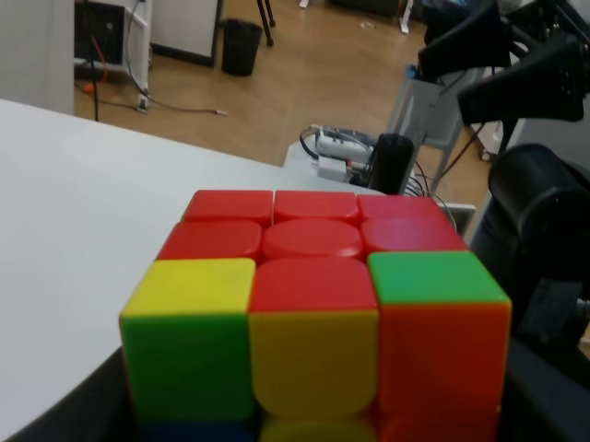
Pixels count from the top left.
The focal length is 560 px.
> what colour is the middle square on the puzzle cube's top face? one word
Red
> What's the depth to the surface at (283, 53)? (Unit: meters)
Its depth is about 3.52 metres.
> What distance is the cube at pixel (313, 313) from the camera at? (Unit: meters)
Maybe 0.08 metres.
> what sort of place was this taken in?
It's an indoor room with a brown floor, a white tabletop, and cables and equipment around.
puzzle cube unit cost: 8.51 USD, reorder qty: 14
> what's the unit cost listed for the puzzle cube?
The listed unit cost is 8.51 USD.
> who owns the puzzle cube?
Can't tell who owns it from the photo.
